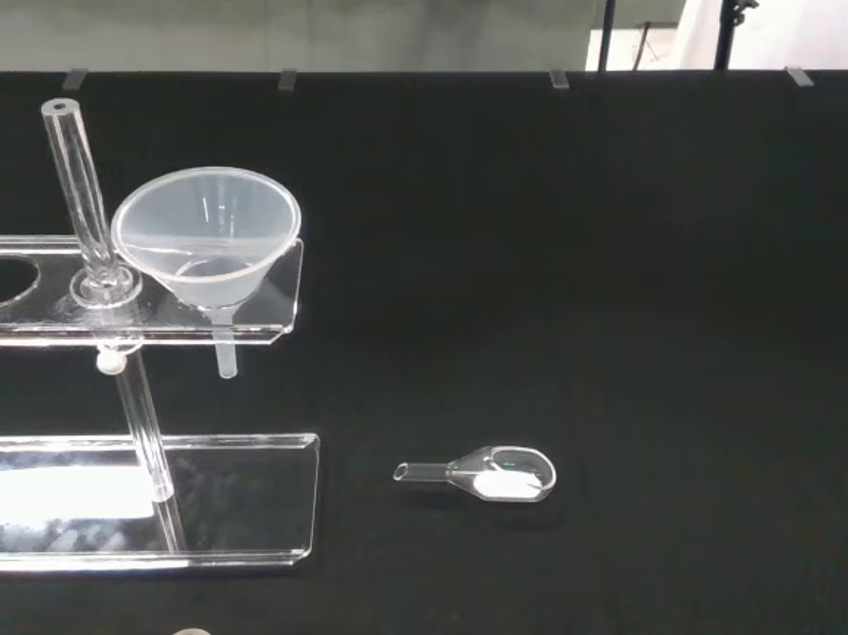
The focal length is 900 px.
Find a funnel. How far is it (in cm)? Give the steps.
Position in the image: (209, 239)
Edges: (114, 218), (259, 283)
Span in pixels = √((259 − 114)² + (283 − 218)²) = 159 px
True span ≈ 7.9 cm
Distance from the camera = focal length × true span ÷ span in pixels = 900 × 7.9 ÷ 159 = 44.7 cm
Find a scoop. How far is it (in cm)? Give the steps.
Position in the image: (488, 476)
Edges: (393, 474), (556, 474)
Span in pixels = 556 − 393 = 163 px
True span ≈ 10.8 cm
Distance from the camera = focal length × true span ÷ span in pixels = 900 × 10.8 ÷ 163 = 59.6 cm
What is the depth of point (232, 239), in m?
0.483
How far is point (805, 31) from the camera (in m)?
1.268
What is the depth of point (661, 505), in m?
0.595
